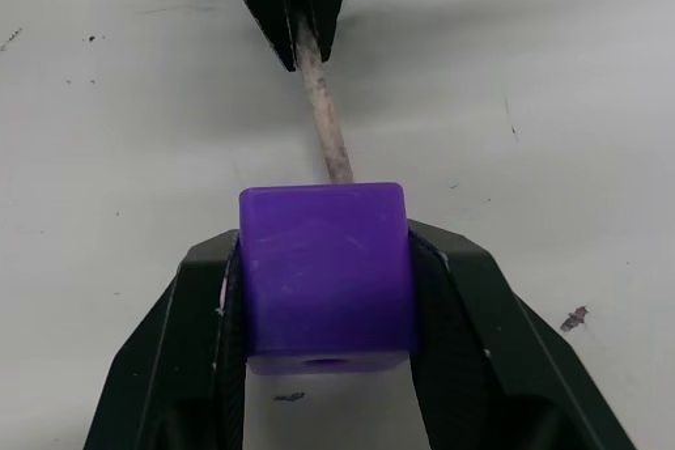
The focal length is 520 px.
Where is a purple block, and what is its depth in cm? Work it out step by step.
Position in the image: (325, 247)
Edge pixels: (244, 282), (411, 275)
Apparent size = √((411 − 244)² + (282 − 275)²) = 167 px
True size ≈ 2.6 cm
Depth = focal length × true size / apparent size = 520 × 2.6 / 167 = 8.1 cm
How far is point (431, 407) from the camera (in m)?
0.077
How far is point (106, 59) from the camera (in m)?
0.131
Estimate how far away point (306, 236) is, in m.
0.082
